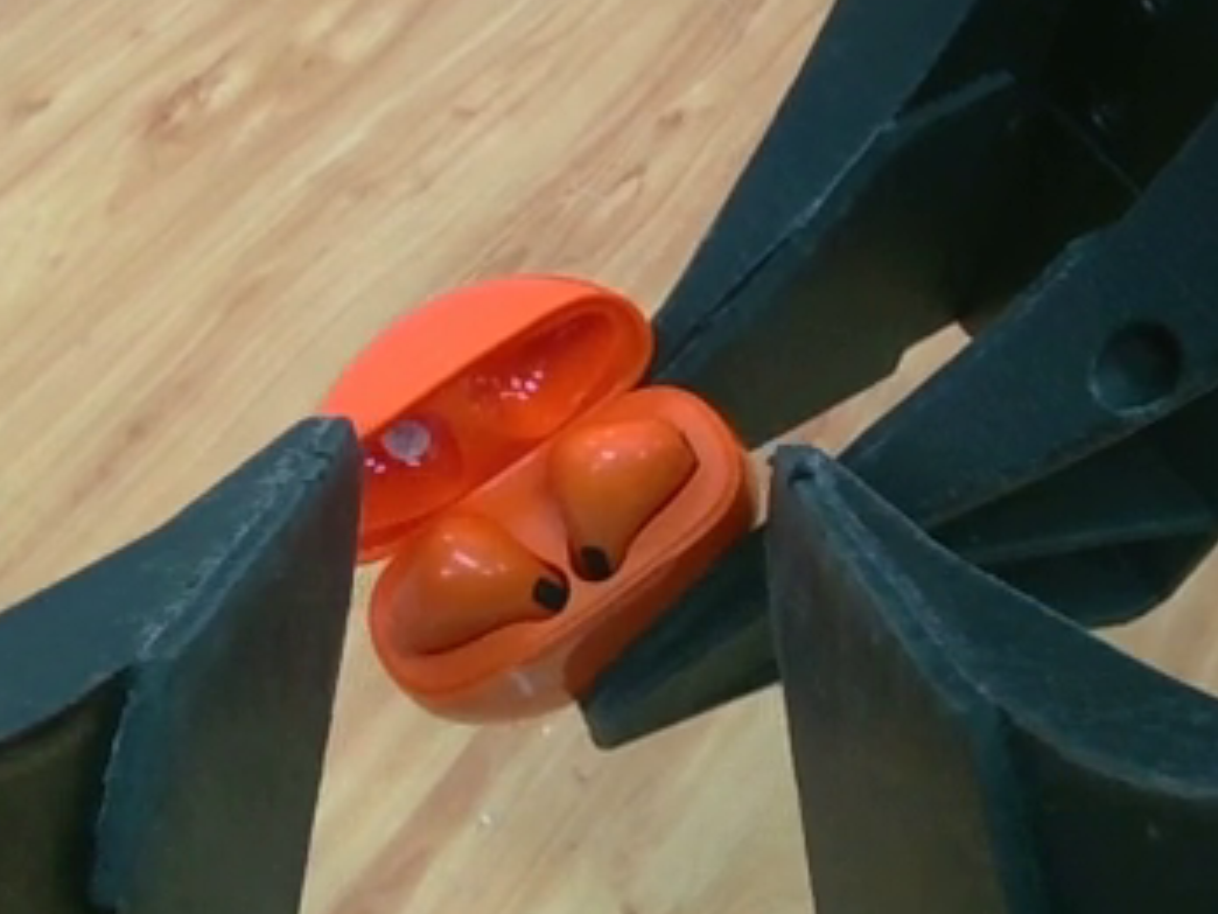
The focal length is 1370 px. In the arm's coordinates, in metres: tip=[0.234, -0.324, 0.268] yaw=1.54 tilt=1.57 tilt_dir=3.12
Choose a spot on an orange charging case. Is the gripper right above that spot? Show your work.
Orange charging case: at (474, 383)
Going straight down, the gripper lands at: (559, 480)
Error right in the image ≈ -0.008 m
Error up in the image ≈ 0.009 m
Image right, in the arm's axes = (cos(yaw), sin(yaw)) = (cos(1.54), sin(1.54)) = (0.031, 1.000)
Image up, in the arm's axes = (-sin(yaw), cos(yaw)) = (-1.000, 0.031)
Move = error right × image right + error up × image up = -0.008 × (0.031, 1.000) + 0.009 × (-1.000, 0.031) = (-0.009, -0.008) m
New position = tip + move = (0.234, -0.324) + (-0.009, -0.008) = (0.225, -0.332) m
Length of the move = √((-0.009)² + (-0.008)²) = 0.012 m
Lined up (within 0.02 m)? 0.012 < 0.02, so yes
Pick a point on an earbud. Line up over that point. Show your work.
Earbud: at (614, 471)
Going straight down, the gripper lands at: (559, 480)
Error right in the image ≈ 0.006 m
Error up in the image ≈ 0.000 m
Image right, in the arm's axes = (cos(yaw), sin(yaw)) = (cos(1.54), sin(1.54)) = (0.031, 1.000)
Image up, in the arm's axes = (-sin(yaw), cos(yaw)) = (-1.000, 0.031)
Move = error right × image right + error up × image up = 0.006 × (0.031, 1.000) + 0.000 × (-1.000, 0.031) = (0.000, 0.006) m
New position = tip + move = (0.234, -0.324) + (0.000, 0.006) = (0.234, -0.318) m
Length of the move = √(0.000² + 0.006²) = 0.006 m
Already lined up (within 0.02 m)? 0.006 < 0.02, so yes
